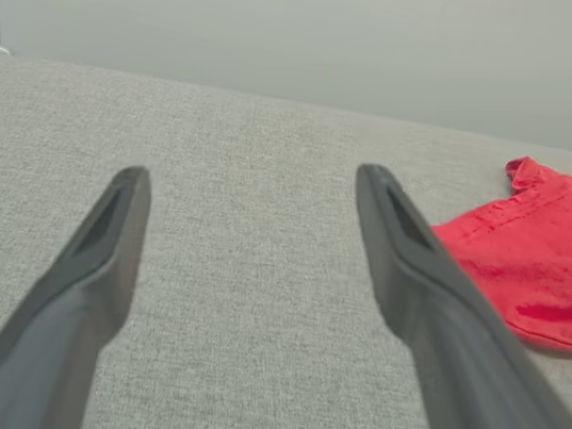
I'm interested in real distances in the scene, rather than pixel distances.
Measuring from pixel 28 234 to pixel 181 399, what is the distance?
11.2 centimetres

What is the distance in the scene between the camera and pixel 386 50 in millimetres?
631

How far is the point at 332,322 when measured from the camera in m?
0.25

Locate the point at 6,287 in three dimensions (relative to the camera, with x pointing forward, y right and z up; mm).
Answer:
(222, -123, -33)

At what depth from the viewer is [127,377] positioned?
0.683 ft

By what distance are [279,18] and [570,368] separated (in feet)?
1.56

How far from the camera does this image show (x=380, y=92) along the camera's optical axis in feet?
2.18

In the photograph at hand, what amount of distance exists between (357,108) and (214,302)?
1.589ft

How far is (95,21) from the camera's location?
0.60 m

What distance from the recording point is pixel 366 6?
0.60 m

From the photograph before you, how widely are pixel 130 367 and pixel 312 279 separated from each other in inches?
3.97

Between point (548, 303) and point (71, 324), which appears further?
point (548, 303)

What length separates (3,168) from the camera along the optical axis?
27.9cm

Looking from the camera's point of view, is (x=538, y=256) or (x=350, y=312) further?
(x=538, y=256)

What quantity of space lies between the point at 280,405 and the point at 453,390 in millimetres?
155

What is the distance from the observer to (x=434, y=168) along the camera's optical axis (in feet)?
1.29

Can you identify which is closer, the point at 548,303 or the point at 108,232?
the point at 108,232

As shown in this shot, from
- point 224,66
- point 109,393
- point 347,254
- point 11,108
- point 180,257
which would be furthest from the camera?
point 224,66

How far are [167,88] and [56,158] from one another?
0.463 ft

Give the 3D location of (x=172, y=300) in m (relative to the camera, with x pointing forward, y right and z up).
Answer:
(0.240, -0.052, -0.039)

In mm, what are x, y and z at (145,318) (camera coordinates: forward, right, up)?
(229, -61, -45)

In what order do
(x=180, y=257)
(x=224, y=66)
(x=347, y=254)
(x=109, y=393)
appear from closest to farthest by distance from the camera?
(x=109, y=393), (x=180, y=257), (x=347, y=254), (x=224, y=66)

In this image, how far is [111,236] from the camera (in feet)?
0.28
